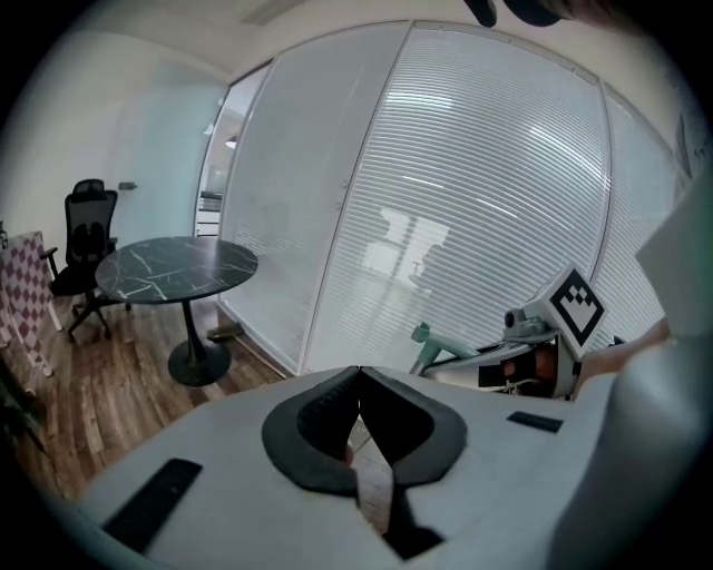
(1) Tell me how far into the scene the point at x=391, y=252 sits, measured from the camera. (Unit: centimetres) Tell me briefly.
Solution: Around 67 centimeters.
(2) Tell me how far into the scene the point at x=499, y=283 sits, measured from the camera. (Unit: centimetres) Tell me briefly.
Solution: Around 53 centimeters.
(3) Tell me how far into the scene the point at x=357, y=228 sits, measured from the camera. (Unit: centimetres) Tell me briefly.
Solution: Around 71 centimeters.
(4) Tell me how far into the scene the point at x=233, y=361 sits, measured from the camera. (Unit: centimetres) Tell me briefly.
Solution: Around 94 centimeters.
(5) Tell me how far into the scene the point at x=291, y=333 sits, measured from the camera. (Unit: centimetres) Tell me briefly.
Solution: Around 100 centimeters.
